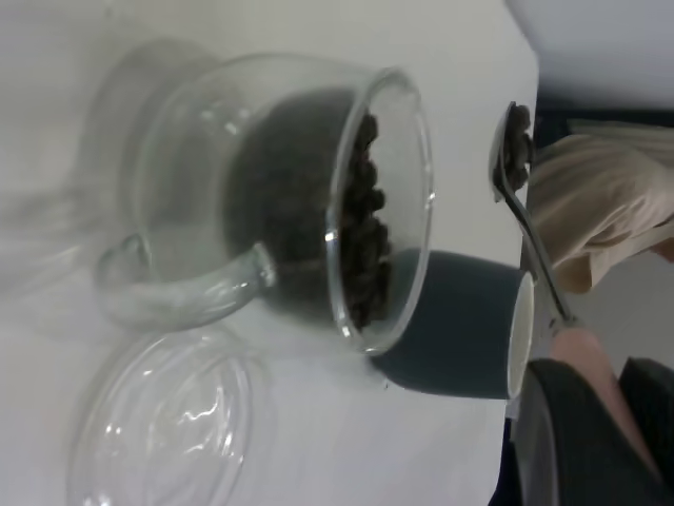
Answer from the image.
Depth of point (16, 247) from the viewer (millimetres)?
173 millimetres
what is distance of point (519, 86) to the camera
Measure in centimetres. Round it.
75 centimetres
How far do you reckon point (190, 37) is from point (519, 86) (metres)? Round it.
0.60 metres
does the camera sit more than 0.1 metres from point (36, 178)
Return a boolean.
true
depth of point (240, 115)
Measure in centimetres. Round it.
24 centimetres
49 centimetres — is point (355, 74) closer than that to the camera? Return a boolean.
true
